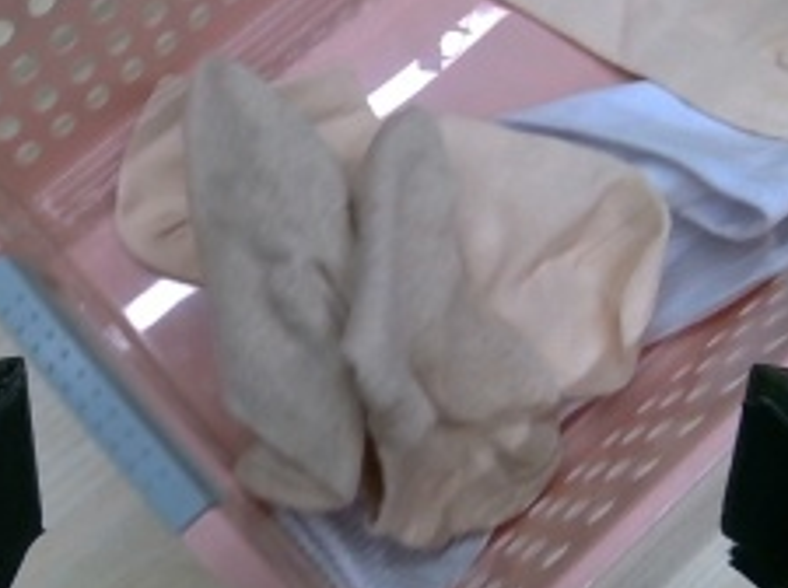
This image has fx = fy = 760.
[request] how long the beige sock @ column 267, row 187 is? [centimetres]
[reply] It comes to about 12.1 cm.
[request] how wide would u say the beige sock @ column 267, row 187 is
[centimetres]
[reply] Just about 3.9 cm.
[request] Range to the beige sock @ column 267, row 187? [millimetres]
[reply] 213 mm from the camera.
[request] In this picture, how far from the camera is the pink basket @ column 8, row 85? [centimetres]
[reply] Around 22.6 cm.
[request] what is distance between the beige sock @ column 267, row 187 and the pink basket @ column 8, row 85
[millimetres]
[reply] About 86 mm, straight-line.
